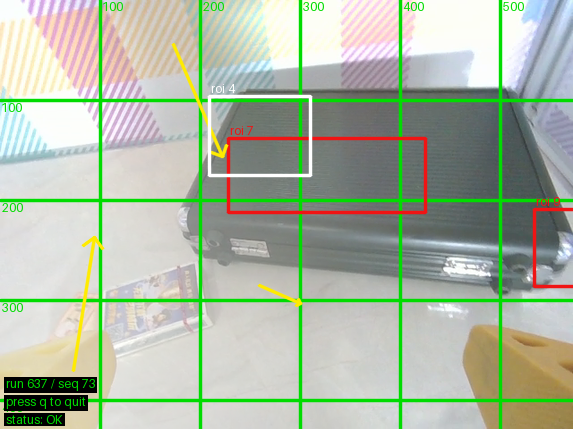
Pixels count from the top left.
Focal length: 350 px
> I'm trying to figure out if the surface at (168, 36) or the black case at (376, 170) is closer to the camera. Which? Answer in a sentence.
That would be the black case at (376, 170).
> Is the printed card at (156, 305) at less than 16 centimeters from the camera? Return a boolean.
false
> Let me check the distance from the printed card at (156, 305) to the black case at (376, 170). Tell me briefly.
Straight line: 21.7 centimeters.
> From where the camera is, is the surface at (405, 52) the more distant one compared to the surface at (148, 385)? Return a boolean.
true
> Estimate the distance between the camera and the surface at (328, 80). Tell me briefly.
Estimated at 46.4 centimeters.
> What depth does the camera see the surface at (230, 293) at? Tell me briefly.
About 31.4 centimeters from the camera.
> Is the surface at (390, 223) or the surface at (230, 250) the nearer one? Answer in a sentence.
The closer one is the surface at (390, 223).
